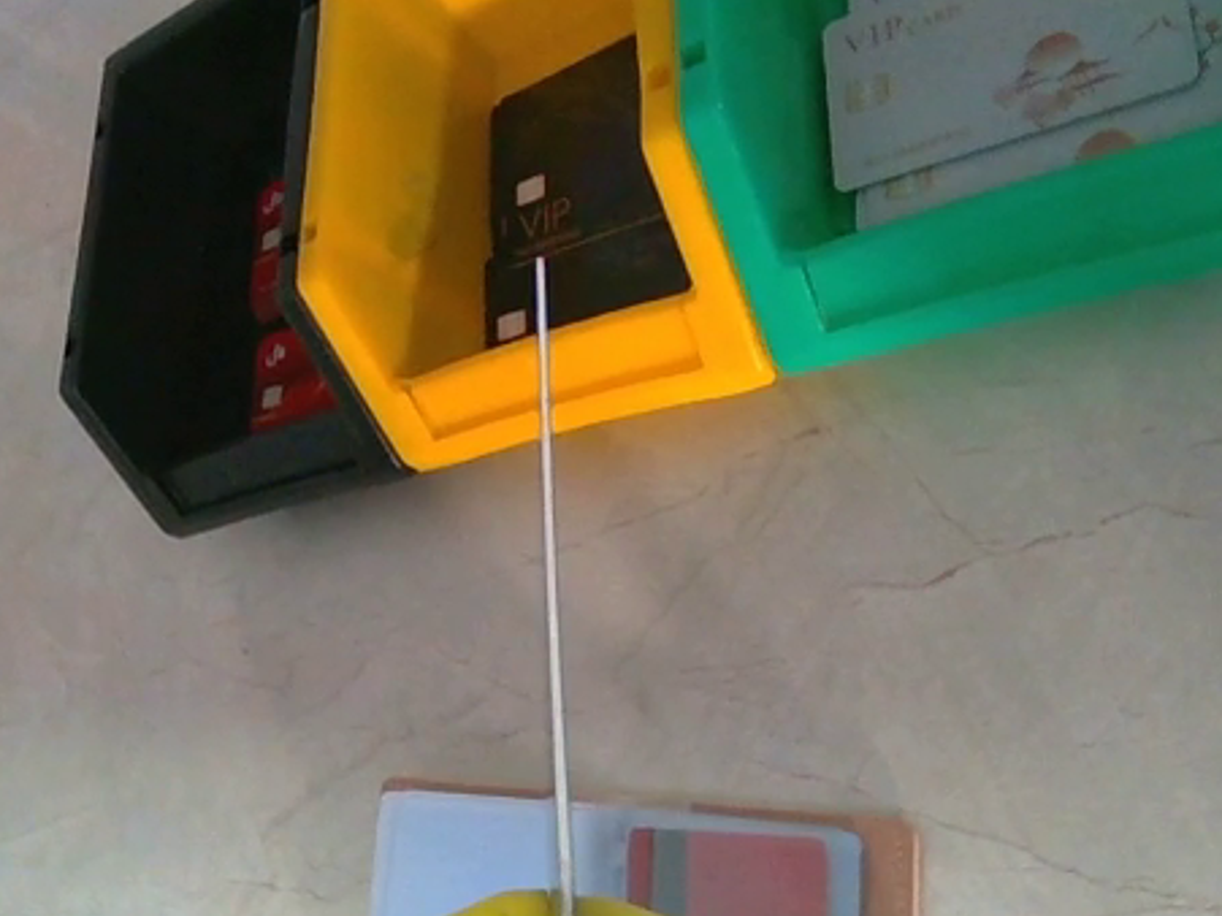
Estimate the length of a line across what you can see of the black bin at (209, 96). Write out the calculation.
True size ≈ 18.3 cm
Opposite edges: (173, 18), (244, 517)
Size in the image = √((244 - 173)² + (517 - 18)²) = 504 px
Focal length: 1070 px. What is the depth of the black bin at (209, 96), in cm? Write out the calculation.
Distance = focal length · true size / size in the image = 1070 · 18.3 / 504 = 38.9 cm
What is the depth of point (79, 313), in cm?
37.3
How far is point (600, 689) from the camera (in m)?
0.309
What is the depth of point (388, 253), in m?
0.323
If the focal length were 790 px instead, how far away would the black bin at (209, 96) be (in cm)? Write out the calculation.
Distance = focal length · true size / size in the image = 790 · 18.3 / 504 = 28.7 cm
